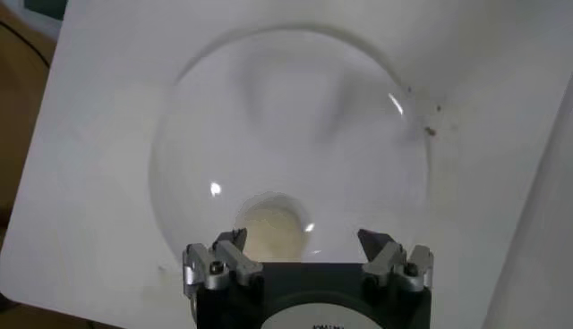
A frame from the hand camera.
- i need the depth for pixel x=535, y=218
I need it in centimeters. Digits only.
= 38
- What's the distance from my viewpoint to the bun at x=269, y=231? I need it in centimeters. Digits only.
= 35
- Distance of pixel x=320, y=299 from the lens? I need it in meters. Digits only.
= 0.14
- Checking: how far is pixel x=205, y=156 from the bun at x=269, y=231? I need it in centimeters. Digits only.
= 12
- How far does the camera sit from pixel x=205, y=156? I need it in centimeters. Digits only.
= 34
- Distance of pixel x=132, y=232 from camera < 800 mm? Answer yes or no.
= Yes
